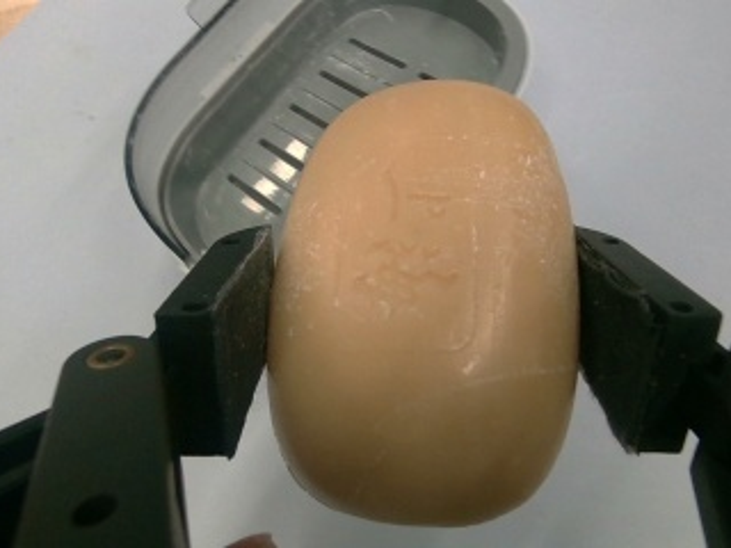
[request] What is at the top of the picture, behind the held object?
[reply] It is a grey soap dish with slots in its base.
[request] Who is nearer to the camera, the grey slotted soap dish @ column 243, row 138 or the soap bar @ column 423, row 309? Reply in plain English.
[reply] Between the grey slotted soap dish @ column 243, row 138 and the soap bar @ column 423, row 309, the one that comes first in depth is the soap bar.
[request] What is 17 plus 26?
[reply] It's 43.
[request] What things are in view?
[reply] A soap bar, a grey slotted dish and black gripper jaws.
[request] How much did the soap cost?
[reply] The photo doesn't show what the soap cost, so I can't tell.
